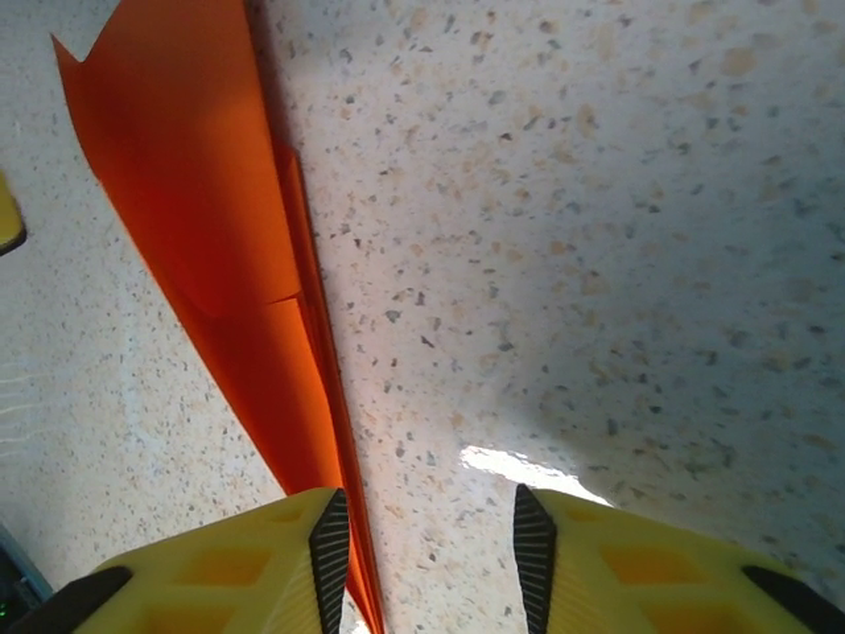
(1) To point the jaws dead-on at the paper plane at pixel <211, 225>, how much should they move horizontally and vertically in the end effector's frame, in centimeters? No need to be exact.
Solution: left 7 cm / up 3 cm
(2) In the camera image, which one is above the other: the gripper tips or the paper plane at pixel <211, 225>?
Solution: the paper plane at pixel <211, 225>
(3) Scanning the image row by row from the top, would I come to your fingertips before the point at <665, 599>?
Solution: yes
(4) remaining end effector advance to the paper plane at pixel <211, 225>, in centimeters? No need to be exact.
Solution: 9 cm
